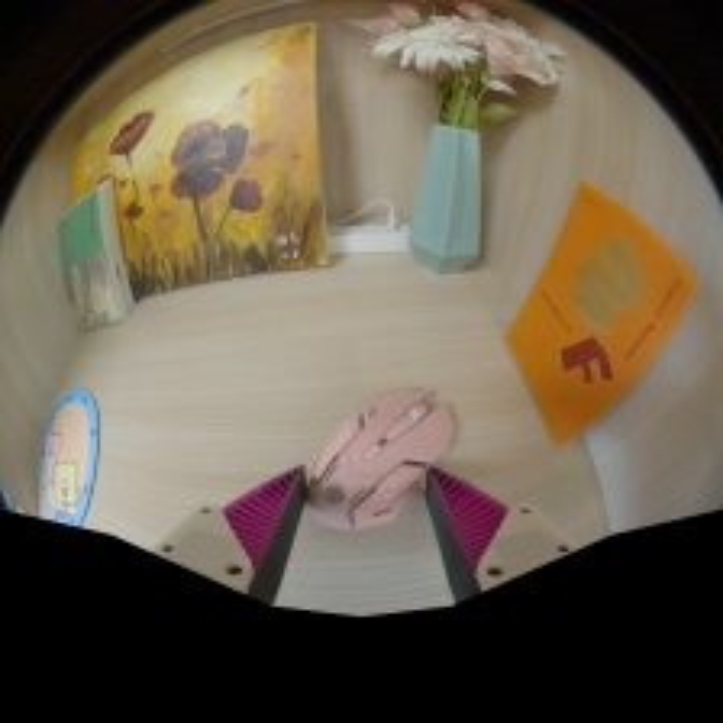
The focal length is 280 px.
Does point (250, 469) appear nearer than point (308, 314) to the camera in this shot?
Yes

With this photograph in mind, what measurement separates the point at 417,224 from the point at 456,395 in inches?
8.25

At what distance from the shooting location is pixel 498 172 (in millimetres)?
279

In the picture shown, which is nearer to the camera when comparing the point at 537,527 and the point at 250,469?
the point at 537,527

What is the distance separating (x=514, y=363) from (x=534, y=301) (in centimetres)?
6.9

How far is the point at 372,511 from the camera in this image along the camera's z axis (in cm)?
15.8

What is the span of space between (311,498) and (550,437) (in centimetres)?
20.6

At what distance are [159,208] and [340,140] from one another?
274 mm

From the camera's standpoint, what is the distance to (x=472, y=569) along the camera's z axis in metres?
0.067

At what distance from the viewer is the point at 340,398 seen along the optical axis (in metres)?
0.238

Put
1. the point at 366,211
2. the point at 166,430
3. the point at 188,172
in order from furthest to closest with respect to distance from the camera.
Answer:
the point at 366,211
the point at 188,172
the point at 166,430

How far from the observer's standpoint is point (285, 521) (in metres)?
0.113

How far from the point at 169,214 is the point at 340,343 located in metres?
0.306

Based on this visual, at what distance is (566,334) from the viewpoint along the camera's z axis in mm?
184

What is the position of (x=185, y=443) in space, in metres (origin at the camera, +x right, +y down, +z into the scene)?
(-0.156, 0.074, 0.206)

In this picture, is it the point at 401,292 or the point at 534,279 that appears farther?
the point at 401,292

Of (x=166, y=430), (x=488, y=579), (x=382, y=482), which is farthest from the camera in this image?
(x=166, y=430)

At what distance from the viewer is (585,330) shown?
16.2 cm

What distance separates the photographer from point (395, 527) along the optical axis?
0.168 metres

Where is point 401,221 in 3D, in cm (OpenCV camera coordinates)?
(6.3, -22.1, 40.7)

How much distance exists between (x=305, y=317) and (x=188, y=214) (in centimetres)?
22.6

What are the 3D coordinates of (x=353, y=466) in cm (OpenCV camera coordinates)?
(-0.5, 6.5, 16.5)

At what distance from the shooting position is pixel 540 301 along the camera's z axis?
0.700 ft
